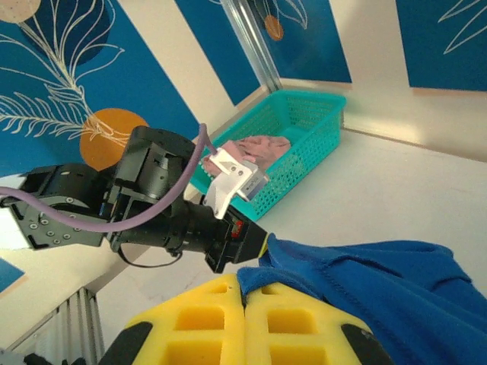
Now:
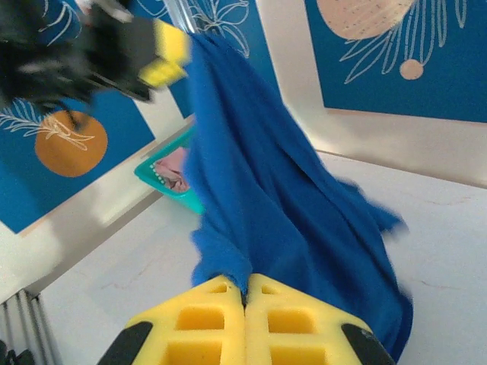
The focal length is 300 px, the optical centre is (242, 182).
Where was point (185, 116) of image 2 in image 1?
[236, 102]
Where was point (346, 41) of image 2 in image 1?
out of view
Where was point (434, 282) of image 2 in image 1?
out of view
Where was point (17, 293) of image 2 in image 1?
[78, 292]
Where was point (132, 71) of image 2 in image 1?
moved
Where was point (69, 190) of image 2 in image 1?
hidden
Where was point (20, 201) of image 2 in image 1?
hidden
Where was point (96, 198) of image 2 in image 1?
hidden
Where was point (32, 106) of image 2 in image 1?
[72, 107]
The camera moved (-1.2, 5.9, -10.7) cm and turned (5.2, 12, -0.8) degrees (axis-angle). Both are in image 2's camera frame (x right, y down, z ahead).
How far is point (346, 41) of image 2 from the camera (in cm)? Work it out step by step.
Match in image 1: out of view, so can't triangulate
Depth by eye: about 54.0 cm
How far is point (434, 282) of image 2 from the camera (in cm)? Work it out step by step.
Match in image 1: out of view, so can't triangulate
Depth by eye: about 42.8 cm
